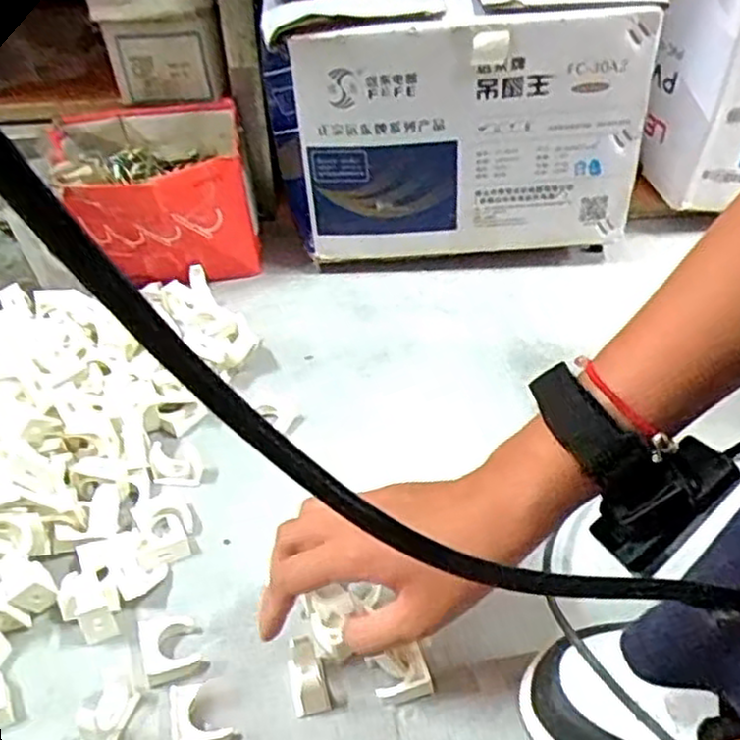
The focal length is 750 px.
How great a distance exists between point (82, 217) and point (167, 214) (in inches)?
2.68

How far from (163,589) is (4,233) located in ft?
1.27

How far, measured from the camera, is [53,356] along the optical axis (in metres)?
0.52

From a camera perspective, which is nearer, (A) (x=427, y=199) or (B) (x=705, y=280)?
(B) (x=705, y=280)

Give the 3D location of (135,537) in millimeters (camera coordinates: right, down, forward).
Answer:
(-149, 106, 478)

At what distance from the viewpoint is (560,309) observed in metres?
0.67

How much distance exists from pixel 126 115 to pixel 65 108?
0.09 meters

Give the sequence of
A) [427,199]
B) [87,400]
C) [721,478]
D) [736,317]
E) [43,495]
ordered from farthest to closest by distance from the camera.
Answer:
[427,199]
[87,400]
[43,495]
[721,478]
[736,317]

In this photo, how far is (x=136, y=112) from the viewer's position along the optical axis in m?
0.70

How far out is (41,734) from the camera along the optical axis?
401 mm

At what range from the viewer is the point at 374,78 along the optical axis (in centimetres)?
59.3

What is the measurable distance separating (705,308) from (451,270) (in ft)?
1.37

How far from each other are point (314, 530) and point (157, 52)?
511mm

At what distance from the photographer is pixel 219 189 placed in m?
0.65

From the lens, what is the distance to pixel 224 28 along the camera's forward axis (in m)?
0.69

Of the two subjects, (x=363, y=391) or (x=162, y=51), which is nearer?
(x=363, y=391)

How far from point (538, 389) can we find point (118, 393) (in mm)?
323

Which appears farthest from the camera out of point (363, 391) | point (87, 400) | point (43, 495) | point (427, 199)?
point (427, 199)

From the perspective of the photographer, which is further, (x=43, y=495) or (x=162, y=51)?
(x=162, y=51)

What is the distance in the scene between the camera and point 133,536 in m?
0.48

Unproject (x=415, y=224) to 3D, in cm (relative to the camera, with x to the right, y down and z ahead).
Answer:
(4.1, -13.3, 68.4)

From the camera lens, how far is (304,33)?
1.883 feet

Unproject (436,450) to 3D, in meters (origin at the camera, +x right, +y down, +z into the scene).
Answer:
(0.052, 0.063, 0.588)
